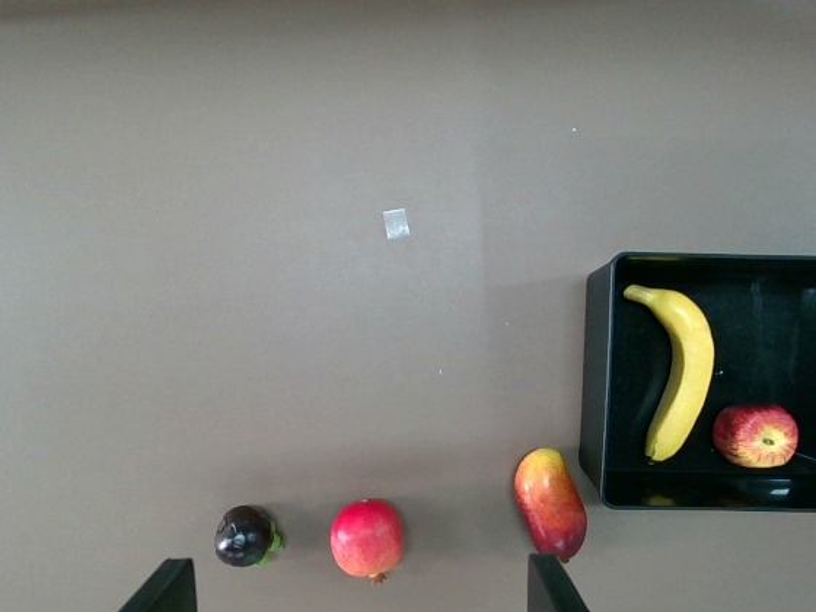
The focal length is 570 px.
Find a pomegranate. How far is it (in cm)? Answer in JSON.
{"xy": [365, 528], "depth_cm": 57.1}
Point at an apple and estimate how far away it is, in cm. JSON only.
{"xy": [754, 433], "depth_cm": 56.2}
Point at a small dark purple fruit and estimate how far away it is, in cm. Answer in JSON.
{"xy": [245, 538], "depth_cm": 58.2}
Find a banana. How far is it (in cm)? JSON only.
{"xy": [685, 324], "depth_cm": 57.8}
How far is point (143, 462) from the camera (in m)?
0.63
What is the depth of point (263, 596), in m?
0.64
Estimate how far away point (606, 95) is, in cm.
59.7
